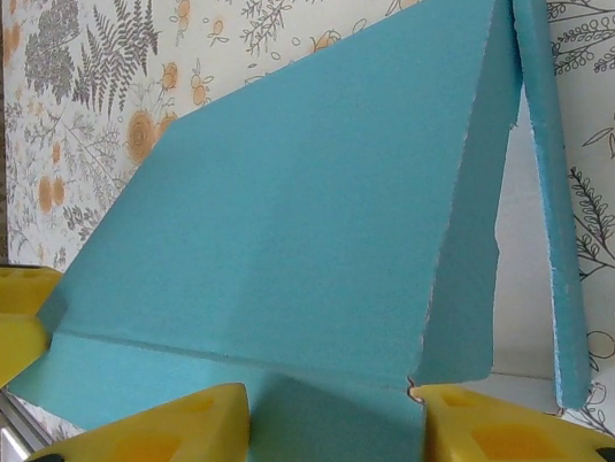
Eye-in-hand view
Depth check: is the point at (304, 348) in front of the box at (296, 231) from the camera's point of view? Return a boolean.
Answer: True
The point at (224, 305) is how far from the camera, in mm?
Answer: 117 mm
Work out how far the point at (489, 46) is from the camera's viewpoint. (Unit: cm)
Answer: 11.7 cm
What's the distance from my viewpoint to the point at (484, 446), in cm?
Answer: 7.0 cm
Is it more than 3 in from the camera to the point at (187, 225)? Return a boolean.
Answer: True
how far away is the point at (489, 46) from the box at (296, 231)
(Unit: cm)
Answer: 7.1 cm
